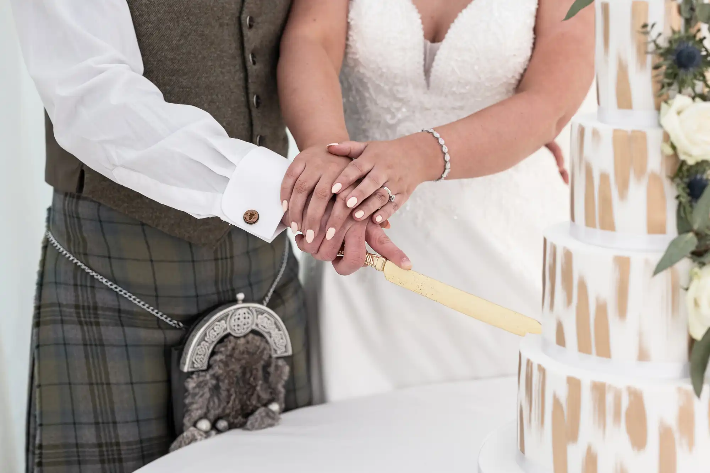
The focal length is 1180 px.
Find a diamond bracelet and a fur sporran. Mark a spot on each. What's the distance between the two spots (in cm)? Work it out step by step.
Diamond bracelet: at (445, 153), depth ≈ 149.8 cm
Fur sporran: at (228, 372), depth ≈ 159.3 cm
Offset across the image ≈ 40.6 cm
Depth offset = 159.3 − 149.8 = 9.5 cm
Total distance = √(offset across the image² + depth offset²) = √(40.6² + 9.5²) = 41.7 cm
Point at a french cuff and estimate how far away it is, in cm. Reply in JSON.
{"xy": [256, 194], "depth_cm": 142.8}
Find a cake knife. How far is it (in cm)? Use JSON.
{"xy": [454, 298], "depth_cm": 129.5}
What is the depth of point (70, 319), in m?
1.547
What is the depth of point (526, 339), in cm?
127.6
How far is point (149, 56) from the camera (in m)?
1.513
